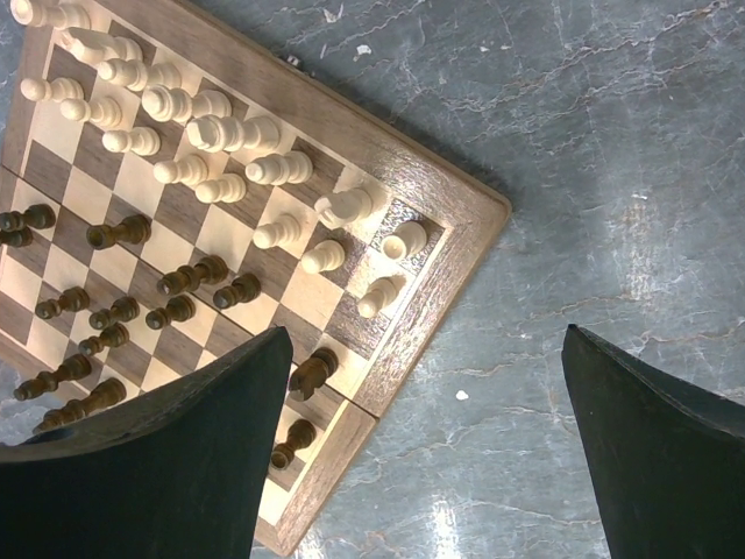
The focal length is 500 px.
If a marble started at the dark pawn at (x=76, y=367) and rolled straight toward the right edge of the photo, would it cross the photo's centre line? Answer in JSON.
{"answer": "yes"}

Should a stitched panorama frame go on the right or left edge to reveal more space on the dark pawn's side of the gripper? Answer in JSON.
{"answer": "left"}

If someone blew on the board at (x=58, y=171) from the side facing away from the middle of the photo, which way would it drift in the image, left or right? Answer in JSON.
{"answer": "right"}

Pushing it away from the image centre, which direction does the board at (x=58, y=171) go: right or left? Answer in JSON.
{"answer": "left"}

